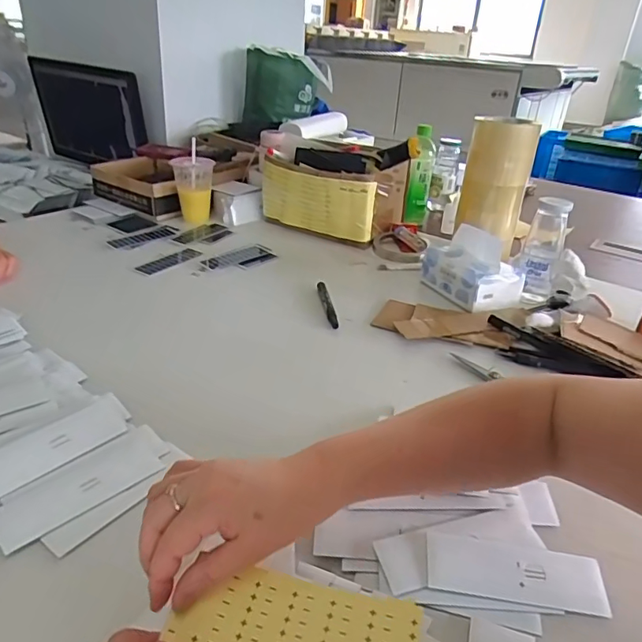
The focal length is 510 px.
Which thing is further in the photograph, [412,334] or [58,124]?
[58,124]

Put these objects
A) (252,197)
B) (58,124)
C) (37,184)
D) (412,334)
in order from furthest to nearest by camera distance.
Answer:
(58,124) > (37,184) > (252,197) > (412,334)

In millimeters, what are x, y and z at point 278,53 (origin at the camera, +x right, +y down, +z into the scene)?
(-117, -740, 1419)

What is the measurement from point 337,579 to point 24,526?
0.830 ft

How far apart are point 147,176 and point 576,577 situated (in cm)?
112.2

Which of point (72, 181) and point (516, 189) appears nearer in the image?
point (516, 189)

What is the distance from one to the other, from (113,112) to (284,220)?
2.240 ft

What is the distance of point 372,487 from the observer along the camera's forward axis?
0.36 metres

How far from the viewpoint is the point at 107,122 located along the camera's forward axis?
4.641 feet

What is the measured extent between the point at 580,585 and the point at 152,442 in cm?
38.7

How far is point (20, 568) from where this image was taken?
385 mm

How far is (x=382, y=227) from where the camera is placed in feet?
3.35

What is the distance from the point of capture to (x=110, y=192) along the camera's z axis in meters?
1.09

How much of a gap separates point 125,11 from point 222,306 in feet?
3.22

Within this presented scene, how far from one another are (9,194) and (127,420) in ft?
3.30

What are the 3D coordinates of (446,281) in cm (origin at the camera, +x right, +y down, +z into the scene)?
(19.9, -6.3, 81.8)

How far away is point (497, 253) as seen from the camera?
78.7 centimetres

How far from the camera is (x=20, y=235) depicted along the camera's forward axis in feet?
2.99

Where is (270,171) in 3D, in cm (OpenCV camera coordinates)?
(-10.0, -29.8, 102.4)

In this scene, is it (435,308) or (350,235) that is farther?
(350,235)

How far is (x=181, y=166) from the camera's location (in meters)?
1.01

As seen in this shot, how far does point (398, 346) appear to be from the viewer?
691 mm

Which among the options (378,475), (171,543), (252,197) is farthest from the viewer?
(252,197)
